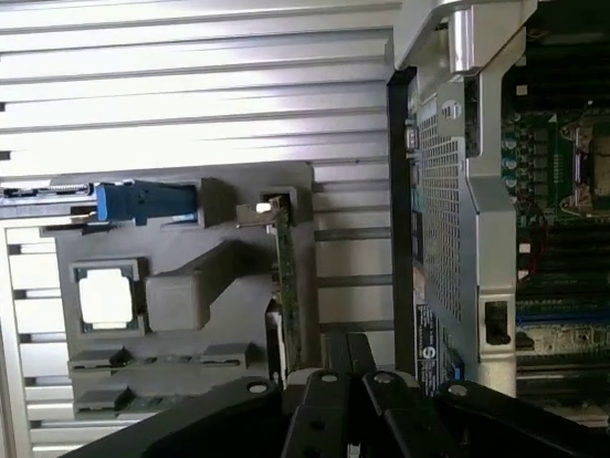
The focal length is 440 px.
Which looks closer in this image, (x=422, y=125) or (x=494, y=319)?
(x=494, y=319)

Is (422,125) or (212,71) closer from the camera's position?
(422,125)

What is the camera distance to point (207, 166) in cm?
36.0

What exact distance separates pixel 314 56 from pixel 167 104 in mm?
127

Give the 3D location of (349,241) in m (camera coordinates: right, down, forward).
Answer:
(0.037, 0.011, 0.362)

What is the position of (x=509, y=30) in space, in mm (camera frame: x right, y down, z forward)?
(87, -84, 180)

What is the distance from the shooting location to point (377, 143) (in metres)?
0.353

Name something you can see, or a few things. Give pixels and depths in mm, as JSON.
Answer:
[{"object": "holder", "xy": [182, 300], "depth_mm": 222}, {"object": "CPU chip", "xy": [107, 295], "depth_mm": 355}, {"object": "case wall", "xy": [447, 177], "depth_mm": 233}, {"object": "GPU", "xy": [283, 277], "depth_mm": 284}]

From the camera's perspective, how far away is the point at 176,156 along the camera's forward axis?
36.4cm

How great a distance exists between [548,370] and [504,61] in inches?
10.34

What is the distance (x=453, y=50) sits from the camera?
19.0 centimetres

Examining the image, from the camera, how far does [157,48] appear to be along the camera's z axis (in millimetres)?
356

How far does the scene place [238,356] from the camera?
346 millimetres

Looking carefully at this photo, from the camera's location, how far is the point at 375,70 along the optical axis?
347 mm

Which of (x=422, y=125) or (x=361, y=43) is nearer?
(x=422, y=125)

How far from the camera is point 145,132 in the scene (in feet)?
1.193

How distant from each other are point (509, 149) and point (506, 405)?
0.882ft

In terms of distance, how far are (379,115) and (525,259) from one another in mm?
158
